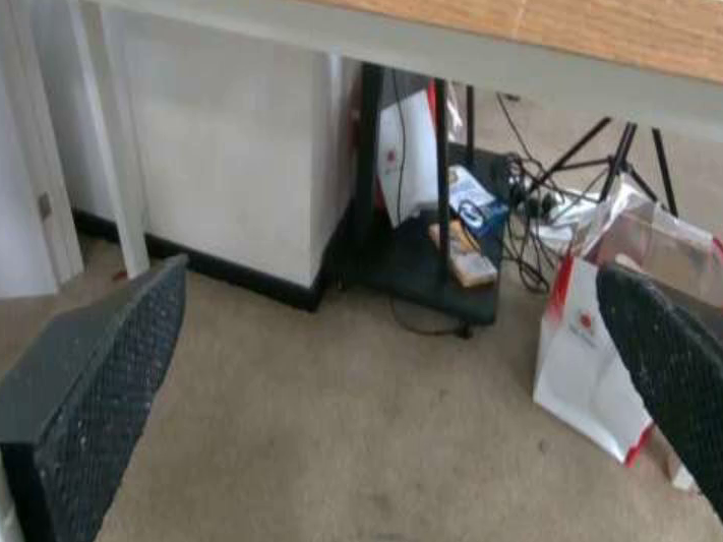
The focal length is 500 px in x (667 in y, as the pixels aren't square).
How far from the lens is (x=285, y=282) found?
1.206 m

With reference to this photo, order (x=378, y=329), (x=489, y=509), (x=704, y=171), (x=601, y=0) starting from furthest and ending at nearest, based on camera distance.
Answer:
1. (x=704, y=171)
2. (x=378, y=329)
3. (x=489, y=509)
4. (x=601, y=0)

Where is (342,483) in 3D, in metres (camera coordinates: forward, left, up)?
(0.930, 0.037, -0.298)

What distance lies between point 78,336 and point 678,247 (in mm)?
1218

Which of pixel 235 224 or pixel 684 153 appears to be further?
pixel 684 153

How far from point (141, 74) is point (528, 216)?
1.133 metres

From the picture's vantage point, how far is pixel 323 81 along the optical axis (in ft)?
3.307

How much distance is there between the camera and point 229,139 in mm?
1073

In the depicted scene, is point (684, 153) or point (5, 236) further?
point (684, 153)

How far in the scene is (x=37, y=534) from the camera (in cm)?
7.0

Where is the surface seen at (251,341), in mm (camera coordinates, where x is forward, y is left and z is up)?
(1135, 253, -122)

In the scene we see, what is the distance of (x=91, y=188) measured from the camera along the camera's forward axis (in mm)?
1268

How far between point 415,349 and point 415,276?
0.141m

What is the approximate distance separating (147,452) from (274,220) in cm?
45.1

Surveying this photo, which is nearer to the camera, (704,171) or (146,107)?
(146,107)

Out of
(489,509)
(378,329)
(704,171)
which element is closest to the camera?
(489,509)

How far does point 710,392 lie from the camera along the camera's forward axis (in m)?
0.090

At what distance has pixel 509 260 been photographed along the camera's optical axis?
1.412 metres

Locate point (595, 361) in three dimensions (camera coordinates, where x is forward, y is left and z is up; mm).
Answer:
(976, -456, -133)

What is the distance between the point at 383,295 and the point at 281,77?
19.69 inches

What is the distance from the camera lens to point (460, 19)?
201mm

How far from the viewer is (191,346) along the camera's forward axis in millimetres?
1109

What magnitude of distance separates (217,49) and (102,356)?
1002 mm
